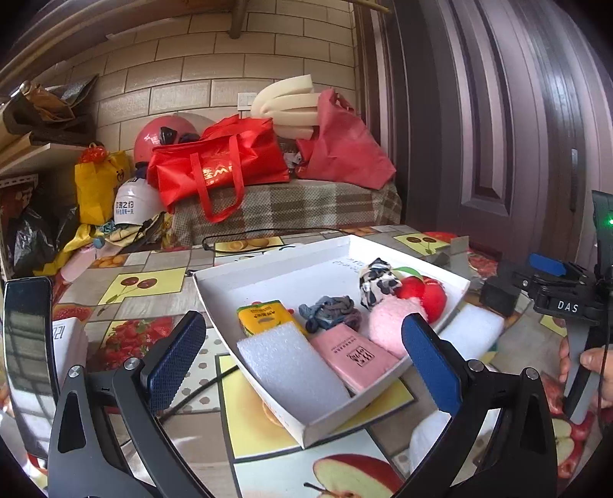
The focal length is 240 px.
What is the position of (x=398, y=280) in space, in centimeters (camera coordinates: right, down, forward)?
(10.4, 3.3, 24.6)

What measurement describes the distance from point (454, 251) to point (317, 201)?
1.391 ft

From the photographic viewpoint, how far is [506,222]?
0.529 m

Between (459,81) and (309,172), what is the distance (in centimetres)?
68.3

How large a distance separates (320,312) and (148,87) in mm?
1067

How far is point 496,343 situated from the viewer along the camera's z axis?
0.167 m

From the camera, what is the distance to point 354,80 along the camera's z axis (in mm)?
908

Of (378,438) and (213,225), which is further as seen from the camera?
(213,225)

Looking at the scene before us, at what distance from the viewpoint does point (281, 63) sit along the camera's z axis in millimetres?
791

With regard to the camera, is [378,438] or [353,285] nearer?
[378,438]

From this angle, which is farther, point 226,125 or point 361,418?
point 226,125

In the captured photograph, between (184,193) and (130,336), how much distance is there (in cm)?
42.9

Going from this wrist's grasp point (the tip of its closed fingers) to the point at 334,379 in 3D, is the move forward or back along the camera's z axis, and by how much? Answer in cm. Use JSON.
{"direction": "forward", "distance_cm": 2.1}

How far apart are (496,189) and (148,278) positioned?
949mm

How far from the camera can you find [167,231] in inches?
24.13

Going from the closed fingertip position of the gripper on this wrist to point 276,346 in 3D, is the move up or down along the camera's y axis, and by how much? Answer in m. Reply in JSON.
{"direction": "down", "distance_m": 0.037}

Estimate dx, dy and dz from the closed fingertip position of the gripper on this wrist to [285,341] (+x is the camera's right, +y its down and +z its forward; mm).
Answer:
(-14, 34, 40)

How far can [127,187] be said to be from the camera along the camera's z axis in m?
0.587

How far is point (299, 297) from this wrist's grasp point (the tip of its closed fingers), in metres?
0.182

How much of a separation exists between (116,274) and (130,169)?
544mm

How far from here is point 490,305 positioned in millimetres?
270

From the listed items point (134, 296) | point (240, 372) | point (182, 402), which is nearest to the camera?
point (182, 402)

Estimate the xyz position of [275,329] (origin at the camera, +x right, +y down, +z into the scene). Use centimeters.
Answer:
(-2.2, 6.1, 17.7)

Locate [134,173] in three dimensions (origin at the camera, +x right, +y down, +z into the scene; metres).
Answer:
(-0.624, -0.286, 0.673)

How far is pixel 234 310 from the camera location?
0.277m

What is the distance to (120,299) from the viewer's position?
0.287m

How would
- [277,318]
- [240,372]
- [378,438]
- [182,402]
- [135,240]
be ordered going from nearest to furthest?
1. [378,438]
2. [182,402]
3. [240,372]
4. [277,318]
5. [135,240]
